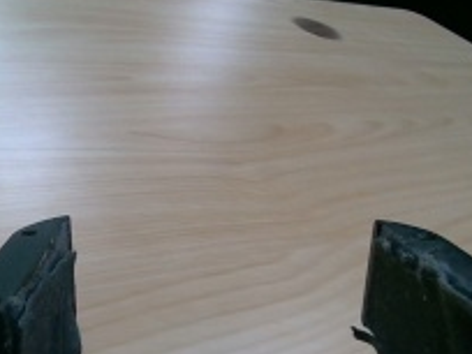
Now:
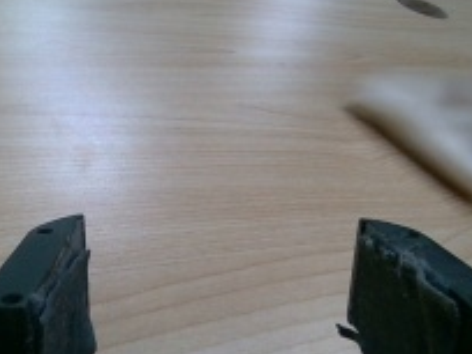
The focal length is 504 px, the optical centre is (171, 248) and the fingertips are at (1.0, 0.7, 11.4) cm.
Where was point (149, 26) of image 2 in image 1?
[56, 54]
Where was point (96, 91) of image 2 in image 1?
[10, 123]
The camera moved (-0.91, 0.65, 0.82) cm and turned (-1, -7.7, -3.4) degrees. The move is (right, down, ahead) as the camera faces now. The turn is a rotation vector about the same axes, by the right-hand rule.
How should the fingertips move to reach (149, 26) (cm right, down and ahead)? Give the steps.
Same point in image 1: (56, 54)
Lens distortion: small
Without the rotation = (56, 54) rotated by (1, 7.7, 3.4) degrees = (137, 43)
Parallax in y = 43 − 26 = 17 px
Pixels from centre = 43 − 248 = -205 px
Depth = (focal length × move down − pixels from centre × move ahead) ÷ parallax = (504 × 0.65 − (-205) × 0.82) ÷ 17 = (327.6 − (-168.1)) ÷ 17 = 495.7 ÷ 17 = 29.2 cm
Right of the camera = (x − centre x) × depth ÷ focal length = (149 − 171) × 29.2 ÷ 504 = -1.3 cm
Down from the camera = (y − centre y) × depth ÷ focal length = (26 − 248) × 29.2 ÷ 504 = -12.9 cm
Offset = (right, down, depth) − fingertips = (-1.3, -12.9, 29.2) − (1.0, 0.7, 11.4) = (-2.3, -13.6, 17.8) cm
If I closed now, would that point be between the fingertips? no
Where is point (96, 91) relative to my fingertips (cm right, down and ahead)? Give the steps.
Same point in image 1: (10, 123)
Lens distortion: small
Without the rotation = (10, 123) rotated by (1, 7.7, 3.4) degrees = (89, 111)
Parallax in y = 111 − 91 = 20 px
Pixels from centre = 111 − 248 = -137 px
Depth = (focal length × move down − pixels from centre × move ahead) ÷ parallax = (504 × 0.65 − (-137) × 0.82) ÷ 20 = (327.6 − (-112.34)) ÷ 20 = 439.94 ÷ 20 = 22.0 cm
Right of the camera = (x − centre x) × depth ÷ focal length = (96 − 171) × 22.0 ÷ 504 = -3.3 cm
Down from the camera = (y − centre y) × depth ÷ focal length = (91 − 248) × 22.0 ÷ 504 = -6.9 cm
Offset = (right, down, depth) − fingertips = (-3.3, -6.9, 22.0) − (1.0, 0.7, 11.4) = (-4.3, -7.6, 10.6) cm
If I closed now, would that point be between the fingertips? no
